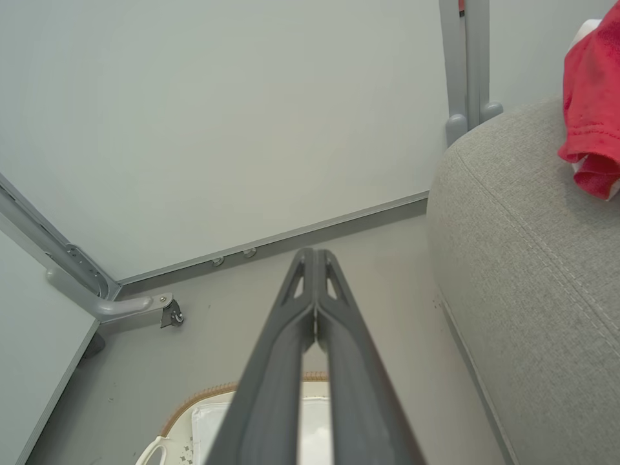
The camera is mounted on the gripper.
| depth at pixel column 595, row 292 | 19.4 centimeters |
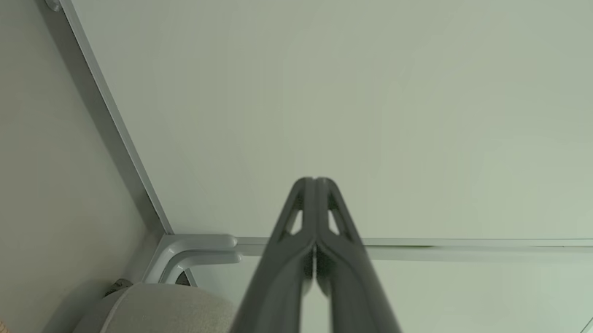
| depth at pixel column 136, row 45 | 62.8 centimeters |
